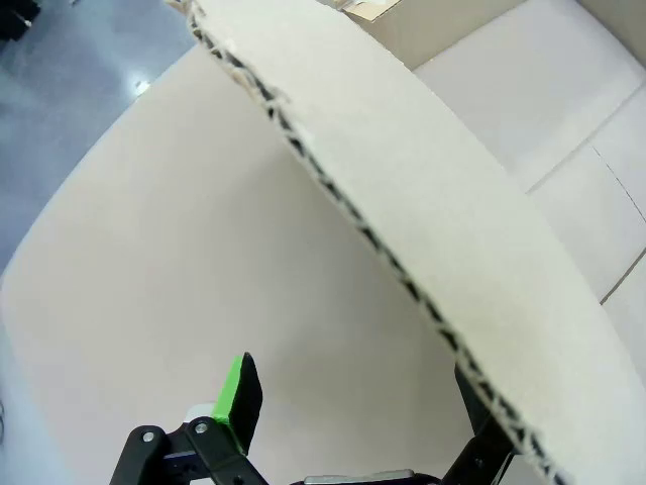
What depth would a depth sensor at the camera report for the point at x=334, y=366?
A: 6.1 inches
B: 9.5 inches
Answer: B
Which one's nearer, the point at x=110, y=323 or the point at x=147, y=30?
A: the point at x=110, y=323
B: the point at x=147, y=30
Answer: A
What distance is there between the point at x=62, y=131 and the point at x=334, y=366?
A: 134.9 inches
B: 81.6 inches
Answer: B
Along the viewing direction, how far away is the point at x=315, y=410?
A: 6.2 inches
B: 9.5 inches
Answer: B
